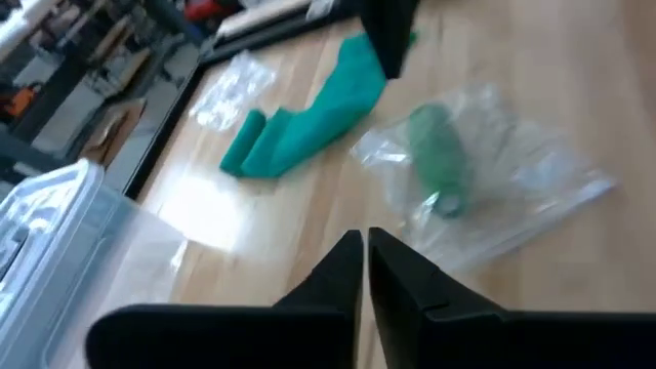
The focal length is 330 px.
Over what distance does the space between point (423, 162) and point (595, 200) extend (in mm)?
141

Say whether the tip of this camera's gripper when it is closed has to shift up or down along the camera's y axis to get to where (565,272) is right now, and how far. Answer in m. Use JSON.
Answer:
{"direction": "down", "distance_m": 0.041}

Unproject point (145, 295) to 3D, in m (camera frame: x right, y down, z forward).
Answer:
(-0.222, 0.130, 0.395)

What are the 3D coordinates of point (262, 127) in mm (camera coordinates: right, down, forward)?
(-97, -86, 482)

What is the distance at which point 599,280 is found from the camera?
0.222 meters

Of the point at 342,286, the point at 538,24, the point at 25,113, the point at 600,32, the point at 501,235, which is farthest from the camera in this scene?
the point at 25,113

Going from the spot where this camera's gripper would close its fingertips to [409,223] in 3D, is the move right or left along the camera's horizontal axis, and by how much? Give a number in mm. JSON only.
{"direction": "right", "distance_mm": 64}

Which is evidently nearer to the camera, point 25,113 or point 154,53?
point 25,113

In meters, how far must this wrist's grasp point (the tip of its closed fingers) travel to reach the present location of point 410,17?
0.158

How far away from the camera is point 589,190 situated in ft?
0.823

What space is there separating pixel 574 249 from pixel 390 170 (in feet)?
0.564

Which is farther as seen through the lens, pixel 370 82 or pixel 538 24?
pixel 370 82

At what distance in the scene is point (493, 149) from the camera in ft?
1.004

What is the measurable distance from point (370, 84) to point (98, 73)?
2.369 meters

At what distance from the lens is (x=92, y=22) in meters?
2.130

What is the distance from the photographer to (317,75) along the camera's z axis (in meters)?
0.505

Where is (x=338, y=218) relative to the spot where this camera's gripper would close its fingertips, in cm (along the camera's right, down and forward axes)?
(-0.1, 1.4, 24.2)

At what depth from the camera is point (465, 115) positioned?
1.112 feet

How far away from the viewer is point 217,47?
71.9 centimetres

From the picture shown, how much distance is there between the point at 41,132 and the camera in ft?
6.337

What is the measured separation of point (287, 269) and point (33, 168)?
67.84 inches

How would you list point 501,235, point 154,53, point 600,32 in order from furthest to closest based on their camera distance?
point 154,53
point 600,32
point 501,235

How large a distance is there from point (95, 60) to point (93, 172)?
89.91 inches

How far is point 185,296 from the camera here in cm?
40.3

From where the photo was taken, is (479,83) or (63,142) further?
(63,142)

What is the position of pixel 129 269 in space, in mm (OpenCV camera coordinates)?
(-230, 94, 378)

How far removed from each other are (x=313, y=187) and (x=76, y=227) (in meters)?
0.241
